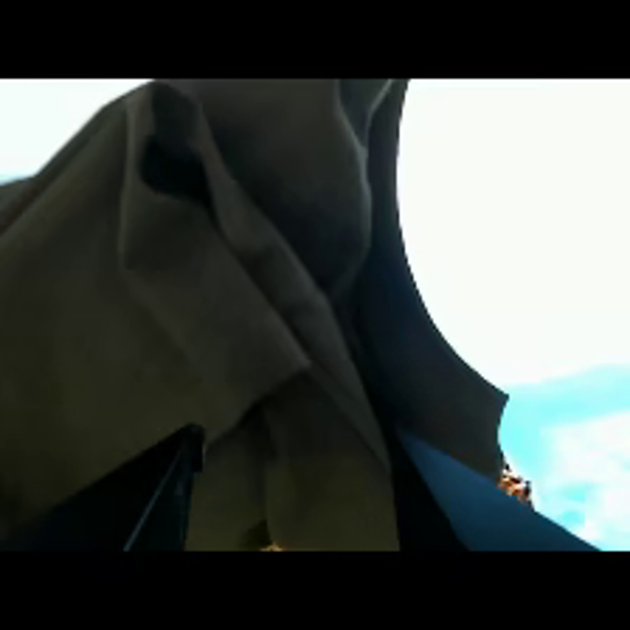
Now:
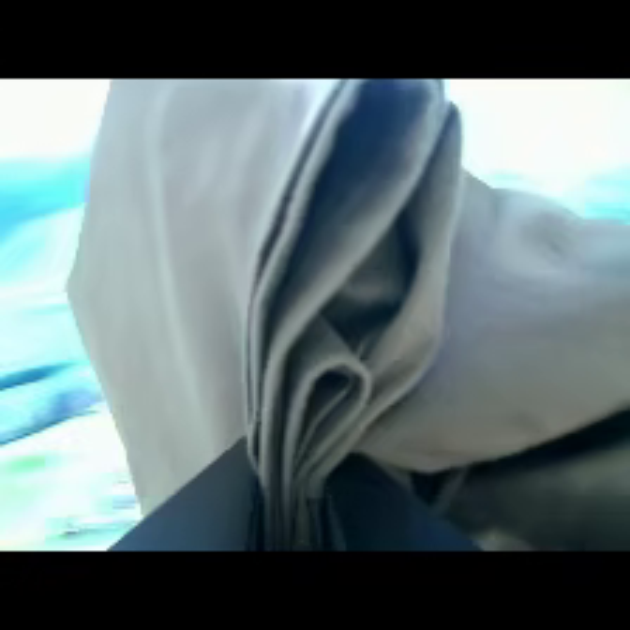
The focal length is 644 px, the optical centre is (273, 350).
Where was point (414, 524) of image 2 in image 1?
on the gripper
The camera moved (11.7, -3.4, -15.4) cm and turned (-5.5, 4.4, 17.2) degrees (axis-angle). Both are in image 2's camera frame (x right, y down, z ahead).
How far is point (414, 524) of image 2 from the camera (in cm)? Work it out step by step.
In image 1: it moves with the camera, so can't triangulate
Depth by eye ~ 12.9 cm
